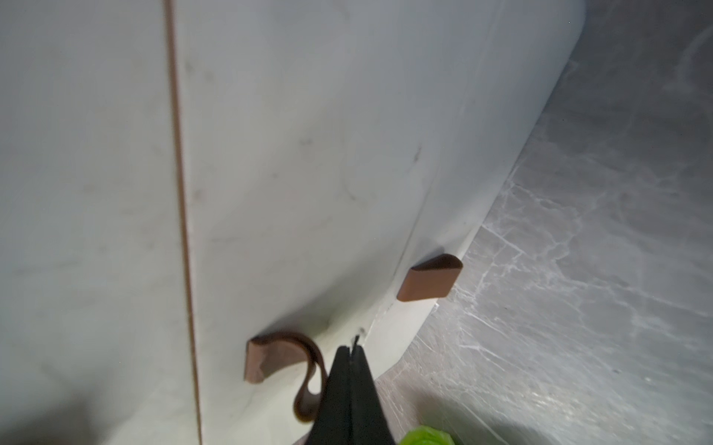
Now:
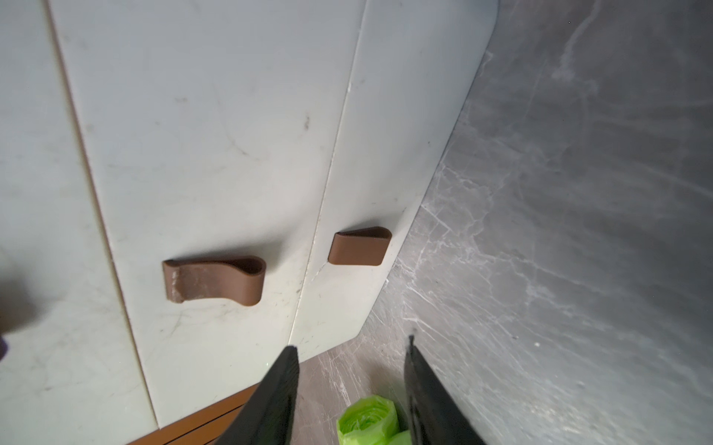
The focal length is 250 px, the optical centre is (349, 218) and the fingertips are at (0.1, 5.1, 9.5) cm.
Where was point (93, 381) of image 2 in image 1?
out of view
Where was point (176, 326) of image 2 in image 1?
[246, 406]
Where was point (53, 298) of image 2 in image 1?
[120, 419]
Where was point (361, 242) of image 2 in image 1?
[433, 275]
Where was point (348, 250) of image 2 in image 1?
[420, 285]
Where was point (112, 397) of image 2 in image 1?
out of view
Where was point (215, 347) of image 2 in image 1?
[277, 414]
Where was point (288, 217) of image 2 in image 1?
[374, 260]
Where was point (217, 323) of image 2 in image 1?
[285, 390]
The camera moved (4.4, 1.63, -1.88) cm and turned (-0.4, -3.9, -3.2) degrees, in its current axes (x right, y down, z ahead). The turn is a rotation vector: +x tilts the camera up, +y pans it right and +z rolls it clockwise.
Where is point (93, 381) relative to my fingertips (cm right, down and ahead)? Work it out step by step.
Same point in image 1: out of view, so can't triangulate
Depth by eye ≈ 10.7 cm
Right of the camera ≈ -11.0 cm
Down from the camera ≈ 6.5 cm
From the fingertips = (right, down, depth) - fingertips = (-11.0, 6.5, 10.7) - (0.1, 5.1, 9.5) = (-11.1, 1.4, 1.2) cm
Would the fingertips close on that exact spot? no
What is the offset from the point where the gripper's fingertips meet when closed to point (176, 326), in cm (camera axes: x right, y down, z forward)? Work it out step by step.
Same point in image 1: (246, 406)
Lens distortion: small
Without the rotation = (246, 406) rotated by (0.4, 3.9, 3.2) degrees = (256, 393)
Disparity in x = 256 - 176 = 80 px
Pixels from centre = 256 - 349 = -93 px
Depth = (focal length · move right - pixels from centre · move ahead) / disparity = (250 · 4.4 - (-93) · (-1.88)) / 80 = (1100 - 174.84) / 80 = 925.16 / 80 = 11.6 cm
Right of the camera ≈ -8.1 cm
Down from the camera ≈ 4.7 cm
From the fingertips = (right, down, depth) - fingertips = (-8.1, 4.7, 11.6) - (0.1, 5.1, 9.5) = (-8.2, -0.4, 2.1) cm
Would the fingertips close on that exact spot? no
